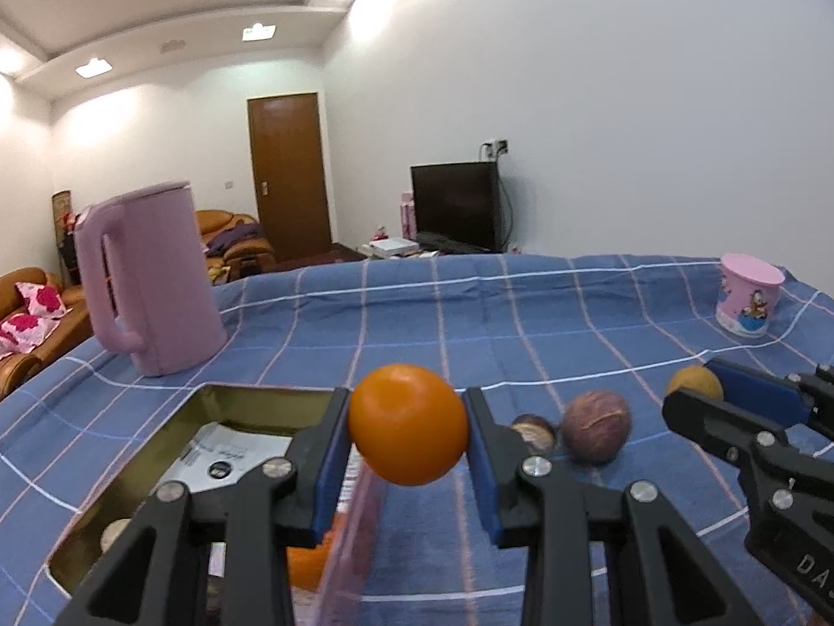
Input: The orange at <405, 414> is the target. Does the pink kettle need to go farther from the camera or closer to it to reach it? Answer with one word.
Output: Closer.
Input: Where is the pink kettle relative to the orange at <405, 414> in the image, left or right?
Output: Left.
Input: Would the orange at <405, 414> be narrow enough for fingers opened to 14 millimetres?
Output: No.
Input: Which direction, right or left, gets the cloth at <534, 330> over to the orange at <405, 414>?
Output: Left.
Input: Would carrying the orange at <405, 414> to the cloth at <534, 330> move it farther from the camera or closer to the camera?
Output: Farther.
